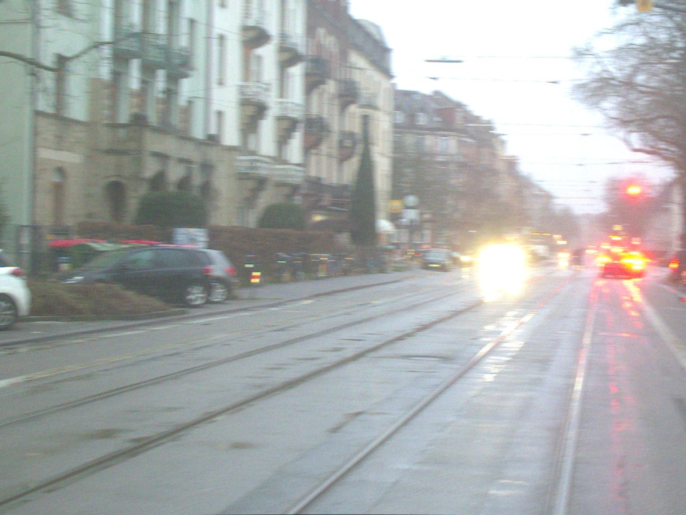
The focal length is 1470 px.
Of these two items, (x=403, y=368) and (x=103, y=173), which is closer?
(x=403, y=368)

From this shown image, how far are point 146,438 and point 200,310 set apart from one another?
819 inches

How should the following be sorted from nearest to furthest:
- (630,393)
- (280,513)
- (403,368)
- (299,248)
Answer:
(280,513) < (630,393) < (403,368) < (299,248)

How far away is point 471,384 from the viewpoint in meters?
16.4

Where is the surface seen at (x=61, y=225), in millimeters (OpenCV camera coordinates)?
(-9009, -1031, 46855)

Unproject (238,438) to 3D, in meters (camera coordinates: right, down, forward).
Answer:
(-0.80, 1.38, 11.28)

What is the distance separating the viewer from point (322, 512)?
8.33 meters

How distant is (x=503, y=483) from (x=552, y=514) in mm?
1052

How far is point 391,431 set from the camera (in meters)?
12.0

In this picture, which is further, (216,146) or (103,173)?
(216,146)

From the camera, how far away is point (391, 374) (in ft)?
56.1

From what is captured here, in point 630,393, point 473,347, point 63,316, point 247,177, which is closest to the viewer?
point 630,393

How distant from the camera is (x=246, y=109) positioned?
6886 cm

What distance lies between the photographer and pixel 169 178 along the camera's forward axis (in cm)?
5635

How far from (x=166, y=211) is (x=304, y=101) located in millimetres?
32077

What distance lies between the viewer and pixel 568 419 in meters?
13.4

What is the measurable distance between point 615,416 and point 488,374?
13.9 feet

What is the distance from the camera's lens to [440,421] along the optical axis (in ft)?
41.7

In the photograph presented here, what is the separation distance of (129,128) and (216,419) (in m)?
38.5

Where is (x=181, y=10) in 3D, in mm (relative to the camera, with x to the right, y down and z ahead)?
(-6456, -9815, 58606)

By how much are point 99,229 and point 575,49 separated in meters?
34.1

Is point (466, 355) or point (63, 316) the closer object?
point (466, 355)

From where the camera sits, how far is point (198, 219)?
45681mm
